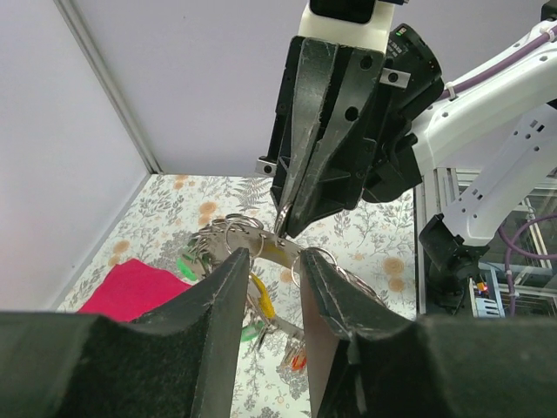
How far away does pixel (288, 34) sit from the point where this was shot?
approximately 25.9 inches
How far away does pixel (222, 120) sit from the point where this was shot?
approximately 33.2 inches
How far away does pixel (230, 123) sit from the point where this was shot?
approximately 33.3 inches
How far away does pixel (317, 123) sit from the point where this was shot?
approximately 7.5 inches
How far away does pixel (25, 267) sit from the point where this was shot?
approximately 26.1 inches
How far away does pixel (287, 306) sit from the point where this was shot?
approximately 24.3 inches
